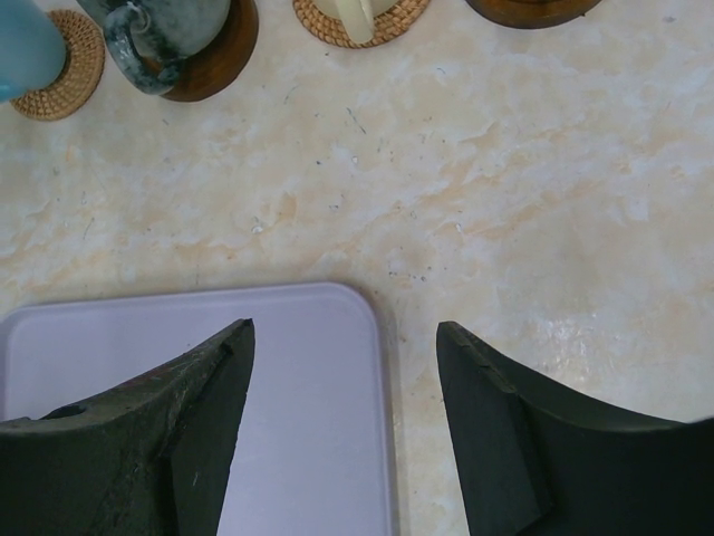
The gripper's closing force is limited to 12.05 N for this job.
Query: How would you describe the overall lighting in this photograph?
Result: Fairly even, moderately bright lighting
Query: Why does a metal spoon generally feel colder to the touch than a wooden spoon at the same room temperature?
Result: Metal conducts heat away from the skin faster than wood does.
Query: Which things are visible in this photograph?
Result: Several partly visible cups or mugs on round coasters, a pale lilac tray, a marbled beige surface and two dark gripper fingers are in view.
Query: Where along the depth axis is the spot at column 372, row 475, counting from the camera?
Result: 10.6in
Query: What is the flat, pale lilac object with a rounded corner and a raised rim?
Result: A tray
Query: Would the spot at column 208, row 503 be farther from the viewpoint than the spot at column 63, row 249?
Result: no
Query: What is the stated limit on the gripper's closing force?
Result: 12.05 N
